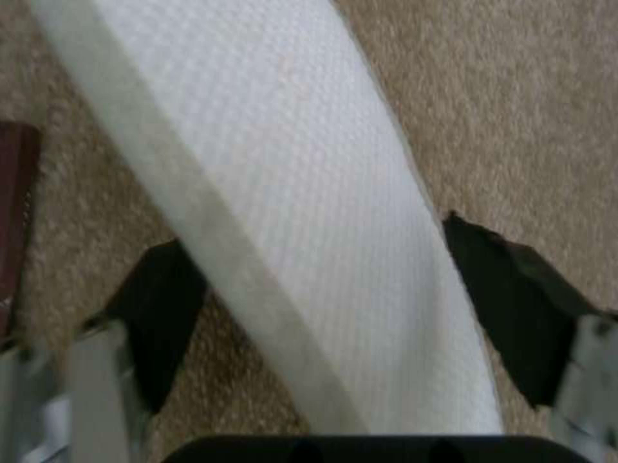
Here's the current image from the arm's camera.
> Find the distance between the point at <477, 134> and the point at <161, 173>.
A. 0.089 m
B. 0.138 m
B
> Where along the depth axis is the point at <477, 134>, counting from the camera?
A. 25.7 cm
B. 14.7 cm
B
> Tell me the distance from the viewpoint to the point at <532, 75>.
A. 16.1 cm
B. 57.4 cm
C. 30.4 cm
A
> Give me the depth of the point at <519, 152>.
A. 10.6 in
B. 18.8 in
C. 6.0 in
C
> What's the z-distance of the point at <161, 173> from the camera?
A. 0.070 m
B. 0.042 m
A
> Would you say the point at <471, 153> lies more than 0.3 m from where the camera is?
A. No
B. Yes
A
